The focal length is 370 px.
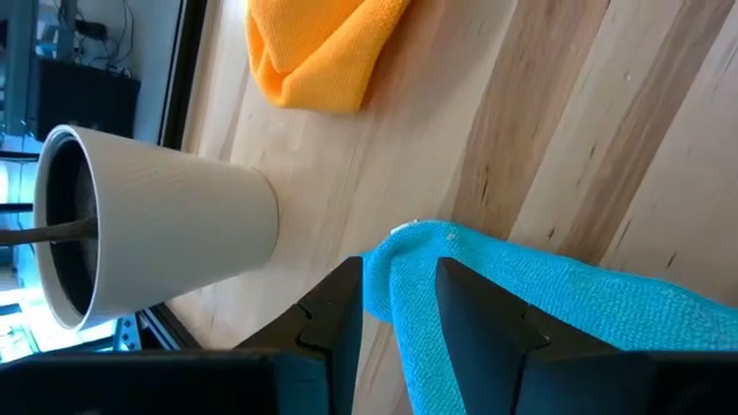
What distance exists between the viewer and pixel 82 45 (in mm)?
2350

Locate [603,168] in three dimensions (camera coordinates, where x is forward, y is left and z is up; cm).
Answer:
(17.5, -11.0, 2.0)

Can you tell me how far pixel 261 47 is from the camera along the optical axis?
268 millimetres

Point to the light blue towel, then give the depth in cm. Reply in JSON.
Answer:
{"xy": [577, 297], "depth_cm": 15.8}

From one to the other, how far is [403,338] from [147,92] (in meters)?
2.684

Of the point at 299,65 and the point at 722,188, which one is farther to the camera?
the point at 299,65

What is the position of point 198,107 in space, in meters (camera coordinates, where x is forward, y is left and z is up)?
(0.385, 0.179, 0.107)

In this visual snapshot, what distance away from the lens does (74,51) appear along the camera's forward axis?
2.321m

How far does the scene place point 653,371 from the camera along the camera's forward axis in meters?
0.036

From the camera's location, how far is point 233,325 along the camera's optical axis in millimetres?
361

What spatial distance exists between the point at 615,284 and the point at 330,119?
20.6 centimetres

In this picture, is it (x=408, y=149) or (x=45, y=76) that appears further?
(x=45, y=76)

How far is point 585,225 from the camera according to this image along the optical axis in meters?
0.181

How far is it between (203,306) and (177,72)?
245 millimetres

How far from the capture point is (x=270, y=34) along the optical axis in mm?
239

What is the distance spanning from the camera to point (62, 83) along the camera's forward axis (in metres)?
2.133

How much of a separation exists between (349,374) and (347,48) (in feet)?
0.637

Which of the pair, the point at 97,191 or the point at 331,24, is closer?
the point at 97,191
